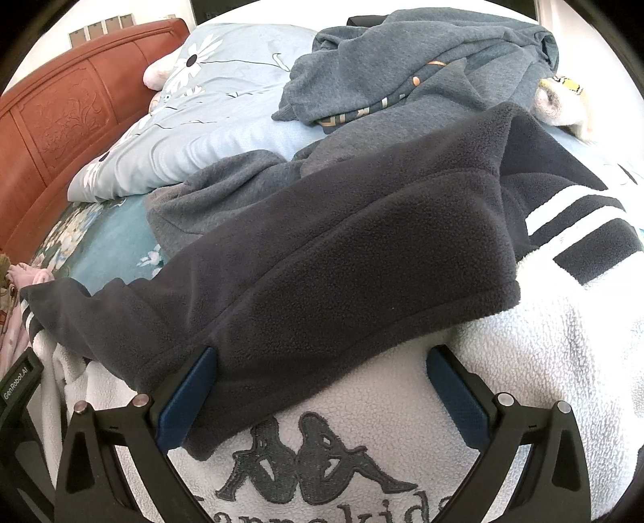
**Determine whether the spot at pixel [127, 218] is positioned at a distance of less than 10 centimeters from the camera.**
nope

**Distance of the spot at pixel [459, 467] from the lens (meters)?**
roughly 0.066 meters

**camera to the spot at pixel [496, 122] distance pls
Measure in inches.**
roughly 2.8 inches

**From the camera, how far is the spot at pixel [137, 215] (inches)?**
roughly 9.3 inches

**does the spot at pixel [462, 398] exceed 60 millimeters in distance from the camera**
yep

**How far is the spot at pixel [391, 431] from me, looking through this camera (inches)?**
roughly 3.3 inches

